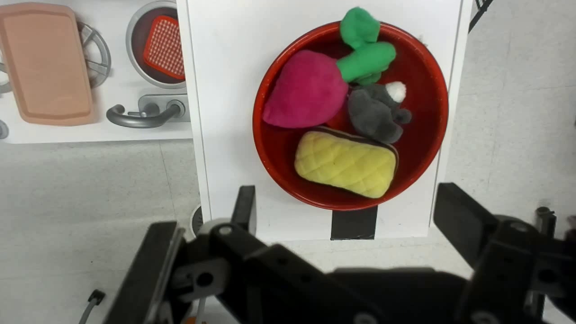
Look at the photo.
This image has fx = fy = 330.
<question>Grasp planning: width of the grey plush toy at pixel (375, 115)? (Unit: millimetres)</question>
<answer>46 mm</answer>
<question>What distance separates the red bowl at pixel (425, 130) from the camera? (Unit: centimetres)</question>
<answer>28.2 cm</answer>
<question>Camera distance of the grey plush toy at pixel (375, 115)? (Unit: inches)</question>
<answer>10.5 in</answer>
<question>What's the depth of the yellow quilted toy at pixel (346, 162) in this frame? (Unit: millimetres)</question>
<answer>269 mm</answer>
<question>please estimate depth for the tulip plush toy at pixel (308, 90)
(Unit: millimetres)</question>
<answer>254 mm</answer>
